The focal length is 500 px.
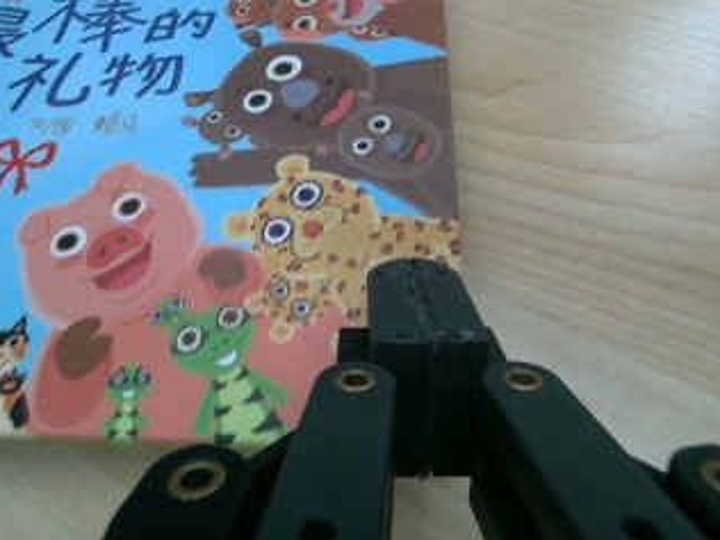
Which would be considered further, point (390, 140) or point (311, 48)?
point (311, 48)

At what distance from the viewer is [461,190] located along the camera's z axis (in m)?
0.16

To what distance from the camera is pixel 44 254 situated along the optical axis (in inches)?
5.31

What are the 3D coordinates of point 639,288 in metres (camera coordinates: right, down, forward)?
(0.078, 0.005, 0.136)

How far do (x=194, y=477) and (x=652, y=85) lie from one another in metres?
0.19

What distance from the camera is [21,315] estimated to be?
0.13 m

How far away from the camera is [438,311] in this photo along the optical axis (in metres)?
0.08

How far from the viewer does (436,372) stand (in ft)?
0.24

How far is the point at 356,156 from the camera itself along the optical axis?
14.2 centimetres

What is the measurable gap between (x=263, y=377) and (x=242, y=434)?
0.01 m

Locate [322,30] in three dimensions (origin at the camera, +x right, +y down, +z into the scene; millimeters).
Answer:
(-13, -82, 169)

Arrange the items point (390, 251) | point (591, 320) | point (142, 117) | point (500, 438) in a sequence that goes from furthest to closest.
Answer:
1. point (142, 117)
2. point (591, 320)
3. point (390, 251)
4. point (500, 438)

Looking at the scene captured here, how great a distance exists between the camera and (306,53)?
16.4cm

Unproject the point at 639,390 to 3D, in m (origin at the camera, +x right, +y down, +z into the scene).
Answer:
(0.070, 0.030, 0.122)

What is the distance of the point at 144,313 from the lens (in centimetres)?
12.4

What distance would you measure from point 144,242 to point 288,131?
52 millimetres

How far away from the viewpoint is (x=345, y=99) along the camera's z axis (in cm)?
15.3

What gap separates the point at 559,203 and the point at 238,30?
12.4 cm

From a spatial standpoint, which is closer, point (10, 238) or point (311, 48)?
point (10, 238)

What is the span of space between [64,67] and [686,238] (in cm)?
20.9

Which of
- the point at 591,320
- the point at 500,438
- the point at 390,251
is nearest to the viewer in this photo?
the point at 500,438

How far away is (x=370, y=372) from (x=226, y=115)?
0.369 ft
